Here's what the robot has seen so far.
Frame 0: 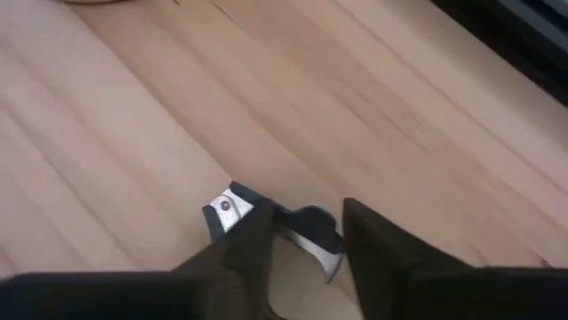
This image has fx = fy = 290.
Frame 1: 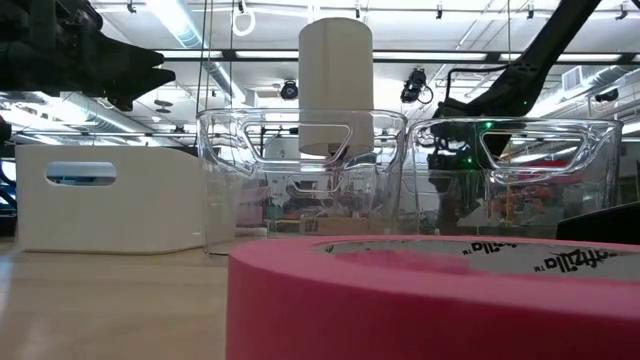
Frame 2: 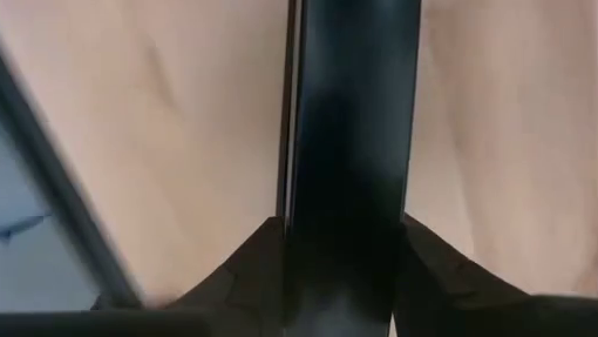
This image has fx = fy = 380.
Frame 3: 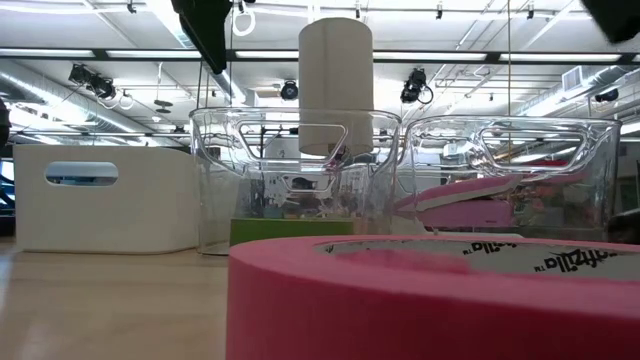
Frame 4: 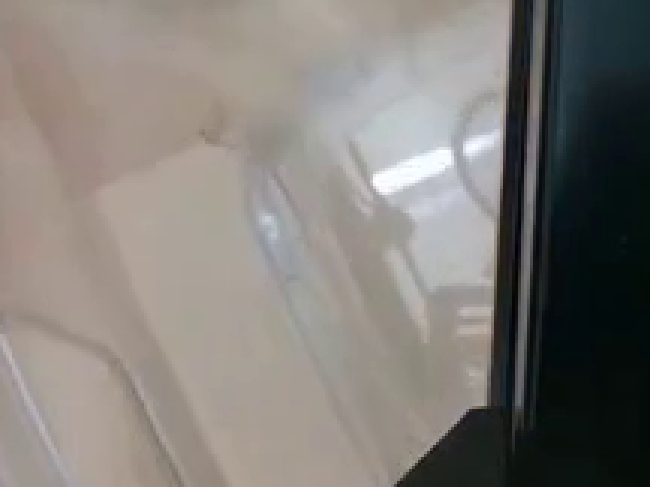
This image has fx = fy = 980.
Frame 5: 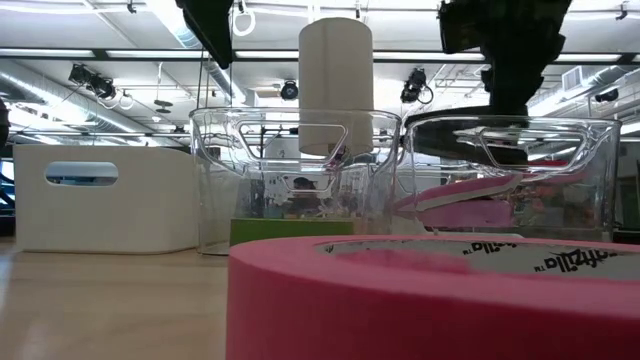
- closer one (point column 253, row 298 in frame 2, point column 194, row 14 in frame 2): Point column 253, row 298 in frame 2.
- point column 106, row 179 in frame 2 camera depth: 15.9 cm.
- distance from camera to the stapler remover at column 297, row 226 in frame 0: 10.3 cm.
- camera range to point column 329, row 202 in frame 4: 24.3 cm.
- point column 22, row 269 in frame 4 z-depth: 26.6 cm.
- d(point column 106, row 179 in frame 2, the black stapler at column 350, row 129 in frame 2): 12.0 cm.
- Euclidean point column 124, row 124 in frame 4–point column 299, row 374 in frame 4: 7.5 cm.
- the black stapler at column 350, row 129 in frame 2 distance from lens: 8.3 cm.
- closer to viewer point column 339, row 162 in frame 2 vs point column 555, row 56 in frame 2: Point column 339, row 162 in frame 2.
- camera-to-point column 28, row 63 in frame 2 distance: 14.4 cm.
